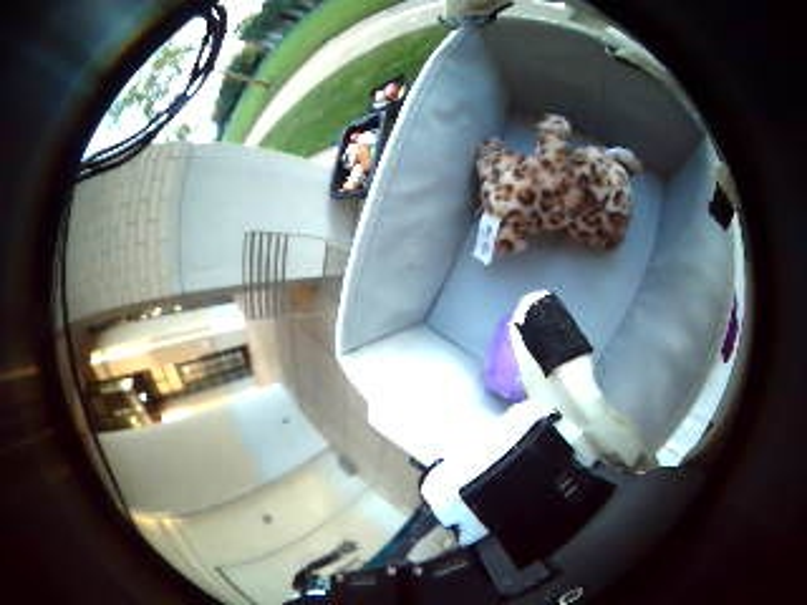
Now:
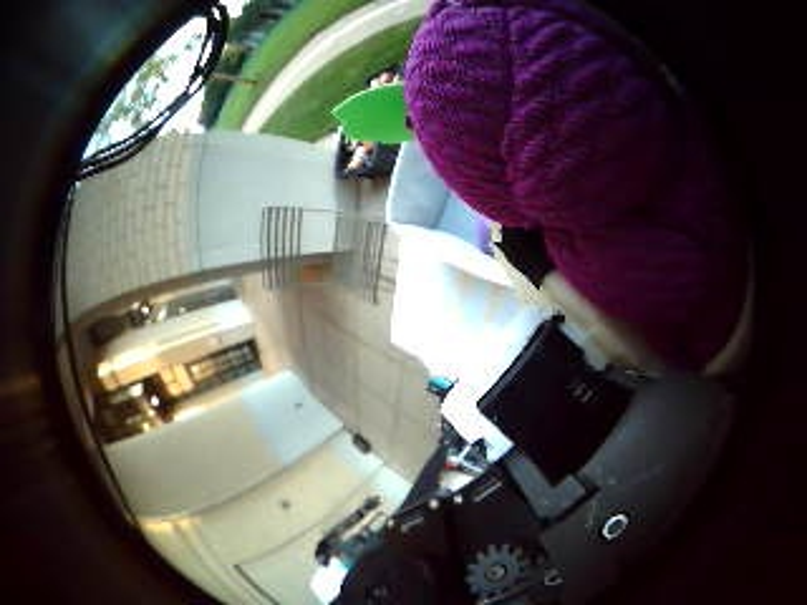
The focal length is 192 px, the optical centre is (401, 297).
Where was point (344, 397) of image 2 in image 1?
[331, 417]
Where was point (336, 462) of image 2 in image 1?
[320, 482]
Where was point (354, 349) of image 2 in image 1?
[343, 374]
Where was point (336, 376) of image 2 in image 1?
[324, 398]
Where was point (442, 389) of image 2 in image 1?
[424, 466]
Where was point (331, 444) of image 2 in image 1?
[316, 464]
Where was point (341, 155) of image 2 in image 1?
[338, 173]
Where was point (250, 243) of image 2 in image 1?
[232, 267]
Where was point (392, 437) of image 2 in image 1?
[377, 462]
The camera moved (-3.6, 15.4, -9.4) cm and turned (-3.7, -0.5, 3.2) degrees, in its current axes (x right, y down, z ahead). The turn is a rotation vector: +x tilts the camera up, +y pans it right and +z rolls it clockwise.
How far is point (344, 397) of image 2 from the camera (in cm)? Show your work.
Same point in image 1: (331, 417)
Lens distortion: too large to triangulate
Estimated depth: about 249.8 cm
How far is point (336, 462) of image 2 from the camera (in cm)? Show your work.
Same point in image 1: (320, 482)
Lens distortion: too large to triangulate
Estimated depth: about 229.9 cm
